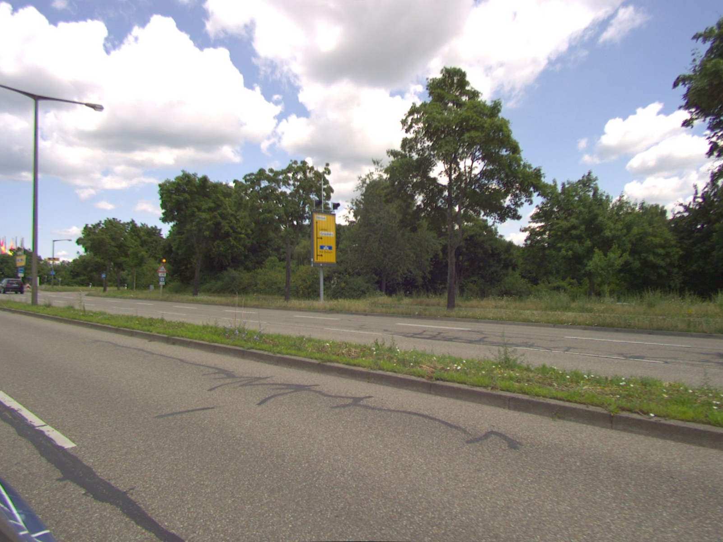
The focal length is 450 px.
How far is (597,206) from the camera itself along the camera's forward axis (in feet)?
107

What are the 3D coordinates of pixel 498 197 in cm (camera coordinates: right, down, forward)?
(572, -299, 1879)

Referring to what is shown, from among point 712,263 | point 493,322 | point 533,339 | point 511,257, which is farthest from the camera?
point 511,257

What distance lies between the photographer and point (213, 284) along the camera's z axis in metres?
47.4

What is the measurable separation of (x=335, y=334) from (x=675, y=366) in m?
8.35

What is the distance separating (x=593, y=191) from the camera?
36.5 m

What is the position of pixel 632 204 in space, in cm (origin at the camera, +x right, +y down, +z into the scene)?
(2042, -487, 3397)

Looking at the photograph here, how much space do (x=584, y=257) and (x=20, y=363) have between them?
33.8m

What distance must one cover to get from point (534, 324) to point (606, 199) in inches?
916

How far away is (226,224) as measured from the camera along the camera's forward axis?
3592 centimetres

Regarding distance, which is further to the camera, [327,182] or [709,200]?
[709,200]

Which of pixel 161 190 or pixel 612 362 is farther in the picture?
pixel 161 190

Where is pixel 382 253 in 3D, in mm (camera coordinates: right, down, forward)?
(1621, -1296, 34136)

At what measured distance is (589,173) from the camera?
36068 mm

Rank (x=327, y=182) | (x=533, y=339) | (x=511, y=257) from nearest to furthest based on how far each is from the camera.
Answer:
1. (x=533, y=339)
2. (x=327, y=182)
3. (x=511, y=257)

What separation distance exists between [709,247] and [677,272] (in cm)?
331

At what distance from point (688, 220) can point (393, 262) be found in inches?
925

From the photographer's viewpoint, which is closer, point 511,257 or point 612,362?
point 612,362

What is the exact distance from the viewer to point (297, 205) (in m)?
27.8

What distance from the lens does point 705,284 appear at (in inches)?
1375

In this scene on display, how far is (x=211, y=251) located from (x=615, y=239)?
33128mm

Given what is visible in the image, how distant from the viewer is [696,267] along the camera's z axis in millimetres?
34136

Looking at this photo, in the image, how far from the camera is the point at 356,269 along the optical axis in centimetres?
3425
